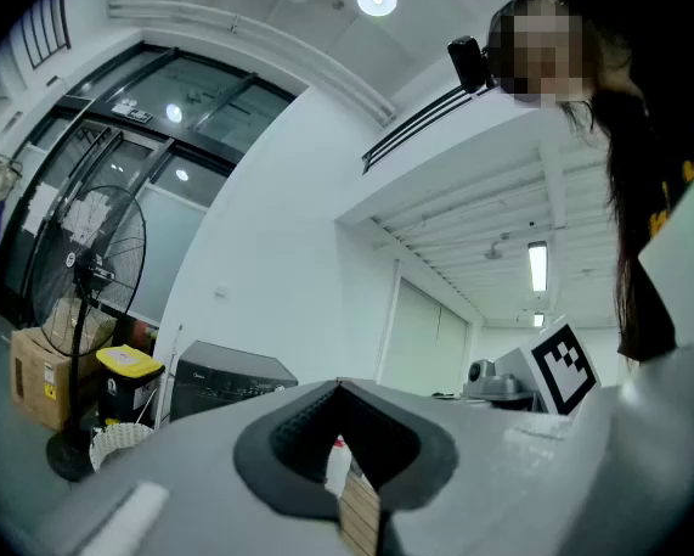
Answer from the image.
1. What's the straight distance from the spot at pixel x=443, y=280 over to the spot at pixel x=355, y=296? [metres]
2.02 metres.
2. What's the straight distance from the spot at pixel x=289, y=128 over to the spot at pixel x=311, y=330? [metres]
2.31 metres.
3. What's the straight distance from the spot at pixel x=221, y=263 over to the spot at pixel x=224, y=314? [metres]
0.41 metres.
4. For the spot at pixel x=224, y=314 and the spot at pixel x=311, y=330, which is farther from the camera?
The spot at pixel x=311, y=330.
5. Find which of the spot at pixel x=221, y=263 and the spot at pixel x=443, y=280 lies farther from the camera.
The spot at pixel x=443, y=280.
